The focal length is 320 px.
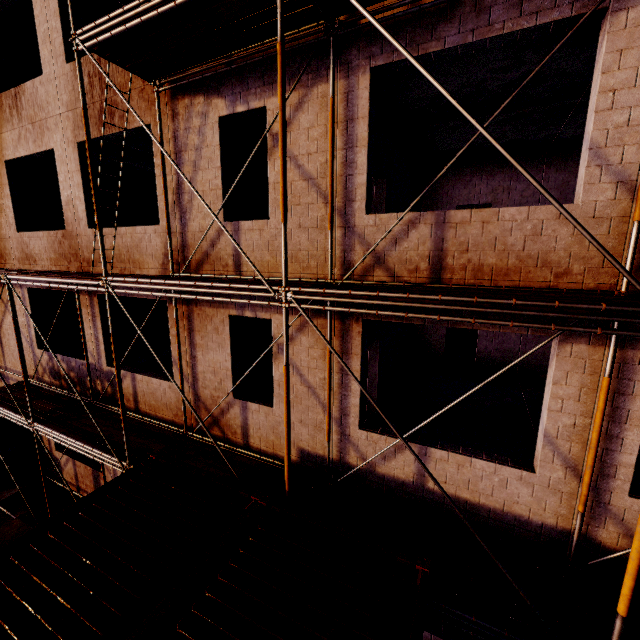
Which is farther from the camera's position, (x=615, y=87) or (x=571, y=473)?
(x=571, y=473)

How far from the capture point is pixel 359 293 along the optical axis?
3895 mm

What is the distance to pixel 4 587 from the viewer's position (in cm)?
359

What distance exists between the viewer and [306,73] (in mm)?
5457

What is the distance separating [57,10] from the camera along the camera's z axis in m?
7.87

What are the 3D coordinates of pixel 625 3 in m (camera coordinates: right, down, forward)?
(3.53, -3.66, 3.70)

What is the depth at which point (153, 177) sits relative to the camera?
46.9 feet

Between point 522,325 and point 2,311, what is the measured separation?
16.6 meters

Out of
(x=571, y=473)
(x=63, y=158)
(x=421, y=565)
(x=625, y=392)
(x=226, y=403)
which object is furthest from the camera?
(x=63, y=158)

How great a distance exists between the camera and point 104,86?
7621mm

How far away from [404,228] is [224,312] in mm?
4272

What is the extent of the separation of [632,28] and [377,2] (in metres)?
3.11

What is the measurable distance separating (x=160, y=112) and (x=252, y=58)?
248 centimetres

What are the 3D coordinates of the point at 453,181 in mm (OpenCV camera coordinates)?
(4922, -5106, 11797)

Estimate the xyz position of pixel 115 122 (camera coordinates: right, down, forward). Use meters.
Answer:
(-4.90, -4.73, 7.67)

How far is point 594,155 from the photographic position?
4043mm

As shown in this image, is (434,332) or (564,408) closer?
(564,408)

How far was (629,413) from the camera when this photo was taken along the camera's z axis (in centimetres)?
435

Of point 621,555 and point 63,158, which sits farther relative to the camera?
point 63,158

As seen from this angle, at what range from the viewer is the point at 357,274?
224 inches

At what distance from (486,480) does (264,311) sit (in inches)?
199

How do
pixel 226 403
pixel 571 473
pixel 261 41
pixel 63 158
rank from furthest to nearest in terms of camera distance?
pixel 63 158, pixel 226 403, pixel 261 41, pixel 571 473

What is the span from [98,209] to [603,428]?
887cm
